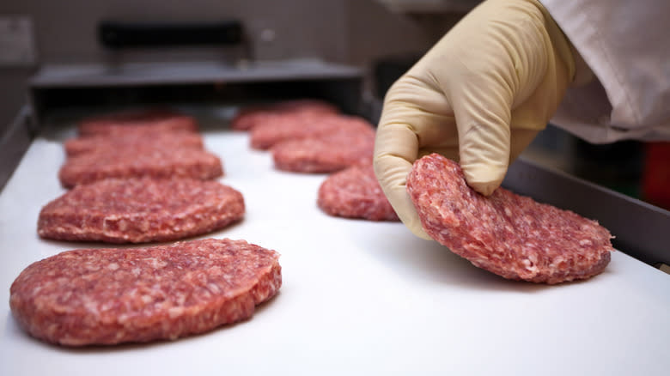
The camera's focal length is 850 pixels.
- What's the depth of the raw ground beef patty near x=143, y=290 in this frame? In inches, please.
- 13.5 inches
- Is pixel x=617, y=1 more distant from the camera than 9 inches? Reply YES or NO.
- YES
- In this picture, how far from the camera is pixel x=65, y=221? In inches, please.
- 16.9 inches
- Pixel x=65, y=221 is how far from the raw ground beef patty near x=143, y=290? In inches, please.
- 4.3 inches
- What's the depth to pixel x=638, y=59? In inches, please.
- 16.7 inches
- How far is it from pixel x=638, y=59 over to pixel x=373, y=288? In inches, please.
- 7.1 inches
